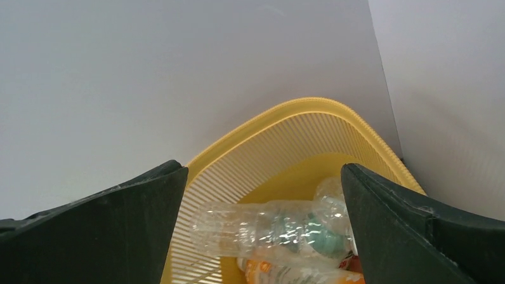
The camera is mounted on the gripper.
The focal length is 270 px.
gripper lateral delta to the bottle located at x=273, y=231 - 0.01 m to the right.
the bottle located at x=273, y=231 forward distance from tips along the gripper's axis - 0.02 m.
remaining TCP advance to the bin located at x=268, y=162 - 0.12 m.
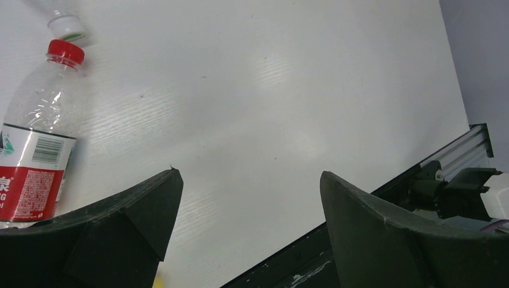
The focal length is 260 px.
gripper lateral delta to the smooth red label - 0.22 m to the left.
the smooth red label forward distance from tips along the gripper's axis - 0.05 m.
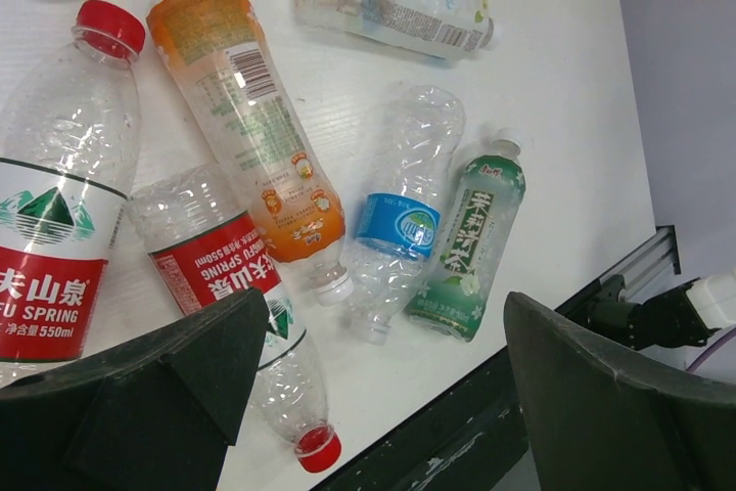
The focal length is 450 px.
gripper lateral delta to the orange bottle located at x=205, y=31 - 0.11 m to the left.
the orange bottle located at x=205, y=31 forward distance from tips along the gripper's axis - 0.18 m.
